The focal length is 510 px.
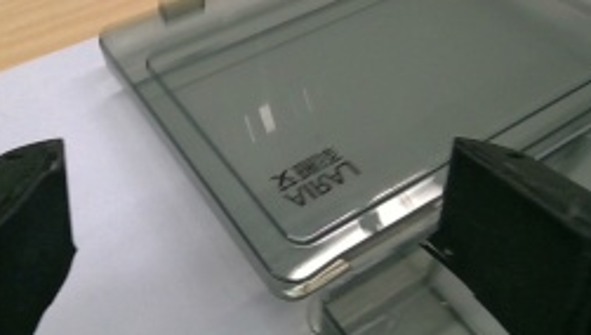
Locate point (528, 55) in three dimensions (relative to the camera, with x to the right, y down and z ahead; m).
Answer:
(0.101, -0.049, 0.241)

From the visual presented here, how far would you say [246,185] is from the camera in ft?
0.59

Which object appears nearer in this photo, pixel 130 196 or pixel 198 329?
pixel 198 329

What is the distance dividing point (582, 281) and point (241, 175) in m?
0.12

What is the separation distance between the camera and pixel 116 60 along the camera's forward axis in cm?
22.5

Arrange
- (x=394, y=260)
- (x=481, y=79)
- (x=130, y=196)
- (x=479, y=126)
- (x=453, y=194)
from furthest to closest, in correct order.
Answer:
(x=481, y=79), (x=479, y=126), (x=130, y=196), (x=394, y=260), (x=453, y=194)

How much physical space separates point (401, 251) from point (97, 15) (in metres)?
0.23

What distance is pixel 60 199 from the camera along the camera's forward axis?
0.09 m

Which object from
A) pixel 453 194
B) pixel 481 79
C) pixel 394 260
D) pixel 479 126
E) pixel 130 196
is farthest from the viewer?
pixel 481 79

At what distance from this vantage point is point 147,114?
0.665ft

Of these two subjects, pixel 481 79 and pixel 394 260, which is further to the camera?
pixel 481 79

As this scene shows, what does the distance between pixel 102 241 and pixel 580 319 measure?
0.461 feet

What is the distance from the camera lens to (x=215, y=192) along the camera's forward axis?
0.17 metres

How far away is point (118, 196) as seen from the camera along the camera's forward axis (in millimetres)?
182

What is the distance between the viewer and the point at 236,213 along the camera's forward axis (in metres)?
0.17

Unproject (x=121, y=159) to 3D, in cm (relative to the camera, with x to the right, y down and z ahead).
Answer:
(-6.8, -0.3, 19.3)

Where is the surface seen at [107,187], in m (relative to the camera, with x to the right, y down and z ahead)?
(-0.071, 0.008, 0.184)

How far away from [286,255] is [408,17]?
14.8 cm

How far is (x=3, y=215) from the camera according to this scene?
0.07 metres

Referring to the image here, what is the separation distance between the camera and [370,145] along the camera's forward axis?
0.656 ft

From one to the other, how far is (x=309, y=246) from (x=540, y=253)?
0.277 ft

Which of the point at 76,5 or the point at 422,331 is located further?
the point at 76,5
